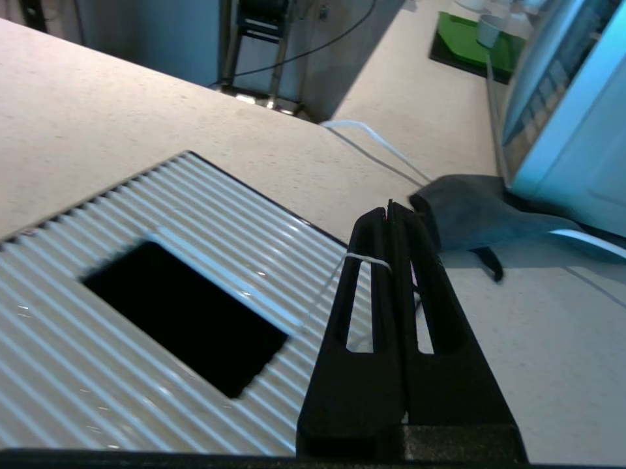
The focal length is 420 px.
Which one is less deep in the scene, the spot at pixel (539, 249) or the spot at pixel (471, 354)?
Options: the spot at pixel (471, 354) | the spot at pixel (539, 249)
the spot at pixel (471, 354)

What's the range from the camera to the spot at pixel (401, 40)?
Options: 71.9 in | 49.0 in | 33.4 in | 105.6 in
33.4 in

Tell me which of the spot at pixel (216, 25) and the spot at pixel (235, 225) is more distant from the lens.
Options: the spot at pixel (235, 225) | the spot at pixel (216, 25)
the spot at pixel (216, 25)

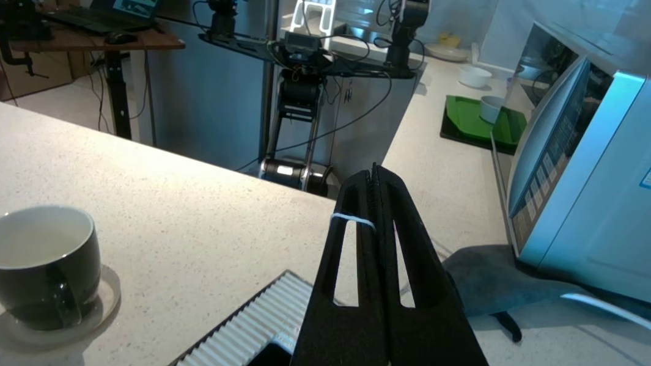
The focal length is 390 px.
Which one is less deep in the scene, the cup seen at (38, 267) or the spot at pixel (182, 191)?
Options: the spot at pixel (182, 191) | the cup seen at (38, 267)
the cup seen at (38, 267)

What's the range from the camera to the spot at pixel (242, 318)?
Options: 4.3 in | 9.4 in | 20.5 in
9.4 in

Tell me which of the spot at pixel (82, 354) and the spot at pixel (358, 86) is more distant from the lens.
Options: the spot at pixel (358, 86) | the spot at pixel (82, 354)
the spot at pixel (358, 86)

